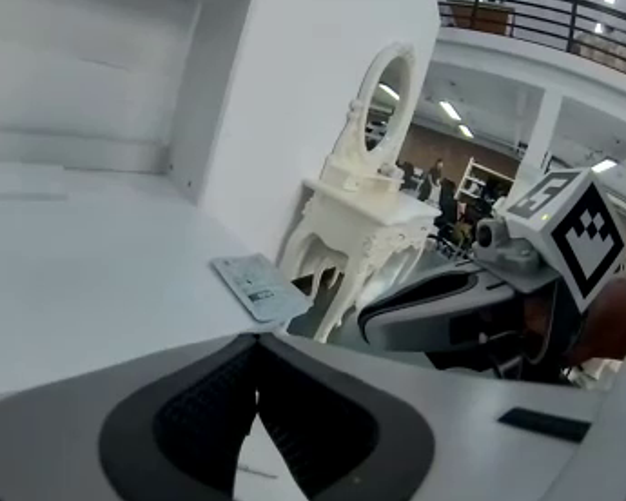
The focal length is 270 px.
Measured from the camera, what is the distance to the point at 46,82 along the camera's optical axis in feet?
1.151

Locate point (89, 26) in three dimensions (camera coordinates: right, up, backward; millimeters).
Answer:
(-482, 494, -352)

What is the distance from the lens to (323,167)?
53.28 inches

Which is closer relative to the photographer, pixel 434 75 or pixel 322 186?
pixel 322 186

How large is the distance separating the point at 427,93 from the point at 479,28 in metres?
1.619

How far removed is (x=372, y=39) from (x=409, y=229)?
965 millimetres

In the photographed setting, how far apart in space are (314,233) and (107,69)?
107.1cm

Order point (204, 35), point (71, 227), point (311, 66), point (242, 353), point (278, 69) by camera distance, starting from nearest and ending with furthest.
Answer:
point (242, 353)
point (71, 227)
point (204, 35)
point (278, 69)
point (311, 66)

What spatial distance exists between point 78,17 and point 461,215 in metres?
5.220

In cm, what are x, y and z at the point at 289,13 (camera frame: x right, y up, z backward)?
(-4.3, 78.6, -71.4)

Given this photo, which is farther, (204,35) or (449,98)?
(449,98)

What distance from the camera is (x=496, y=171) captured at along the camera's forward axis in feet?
16.170

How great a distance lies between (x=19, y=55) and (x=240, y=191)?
2.691 feet

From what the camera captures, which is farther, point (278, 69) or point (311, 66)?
point (311, 66)

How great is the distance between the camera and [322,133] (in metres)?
1.199

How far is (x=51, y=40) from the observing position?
1.013 feet

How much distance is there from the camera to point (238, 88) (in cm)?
74.3

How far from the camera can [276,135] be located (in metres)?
0.986

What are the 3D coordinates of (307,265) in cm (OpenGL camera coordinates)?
(-3.2, -9.6, -171.3)

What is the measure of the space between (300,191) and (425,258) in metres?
3.018

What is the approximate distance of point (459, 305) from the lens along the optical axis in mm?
179

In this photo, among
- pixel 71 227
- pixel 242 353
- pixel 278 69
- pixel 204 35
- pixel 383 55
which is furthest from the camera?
pixel 383 55

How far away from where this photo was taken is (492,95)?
393.7 centimetres
